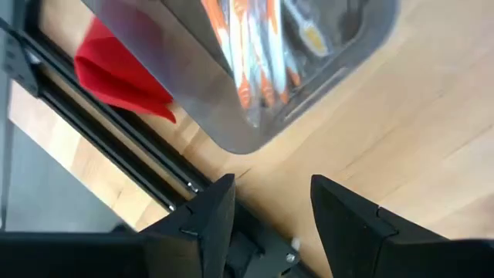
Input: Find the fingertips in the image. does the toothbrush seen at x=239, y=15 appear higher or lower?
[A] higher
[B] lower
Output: A
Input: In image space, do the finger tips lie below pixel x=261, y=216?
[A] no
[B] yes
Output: A
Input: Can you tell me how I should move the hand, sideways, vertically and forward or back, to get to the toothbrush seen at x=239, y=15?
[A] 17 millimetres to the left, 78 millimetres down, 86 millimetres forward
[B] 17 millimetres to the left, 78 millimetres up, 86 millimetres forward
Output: B
